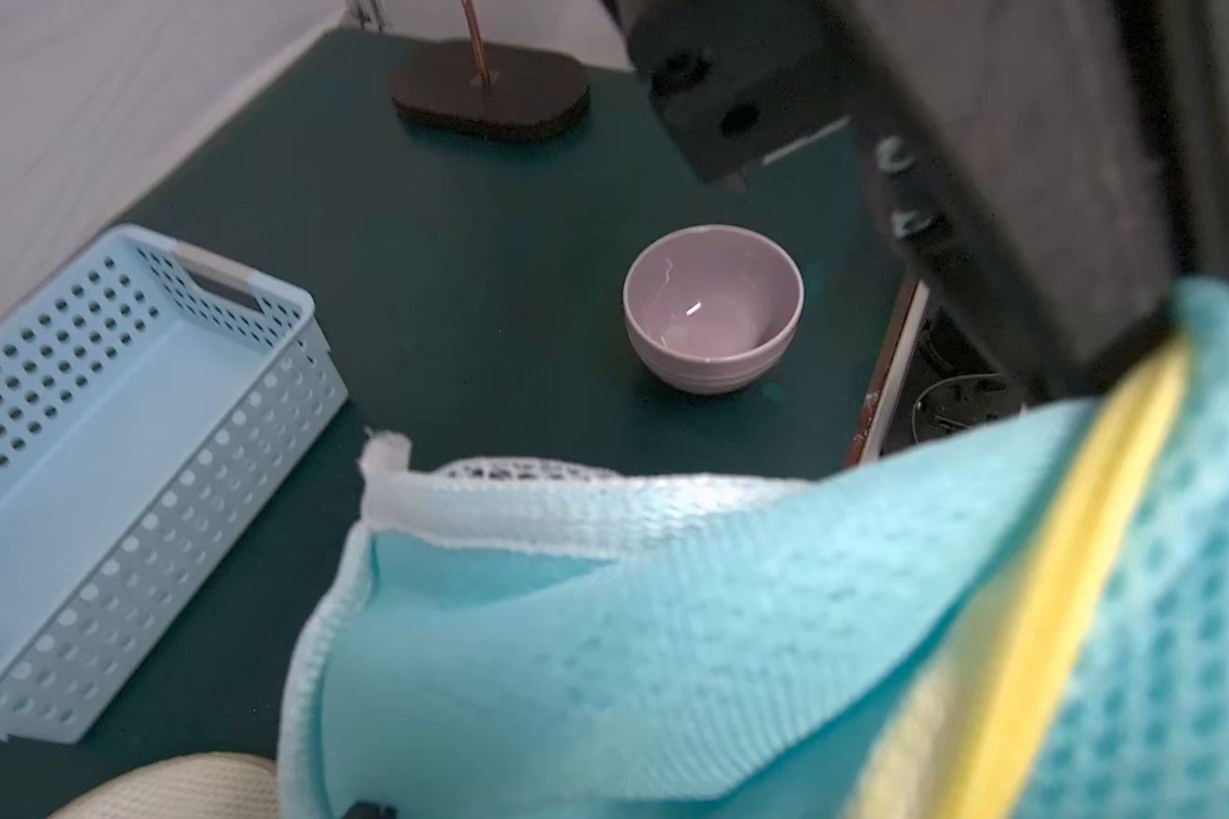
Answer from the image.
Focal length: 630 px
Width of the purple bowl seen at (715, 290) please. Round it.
approx. 11 cm

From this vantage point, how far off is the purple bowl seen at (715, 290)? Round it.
approx. 44 cm

